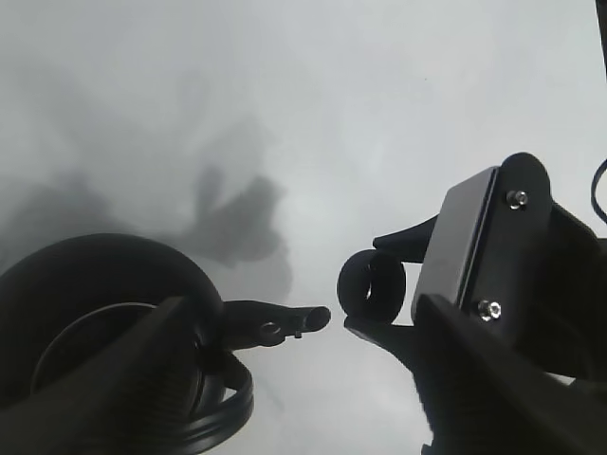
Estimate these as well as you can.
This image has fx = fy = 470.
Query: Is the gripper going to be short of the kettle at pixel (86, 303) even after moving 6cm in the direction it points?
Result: Yes
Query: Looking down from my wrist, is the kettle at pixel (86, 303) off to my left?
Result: Yes
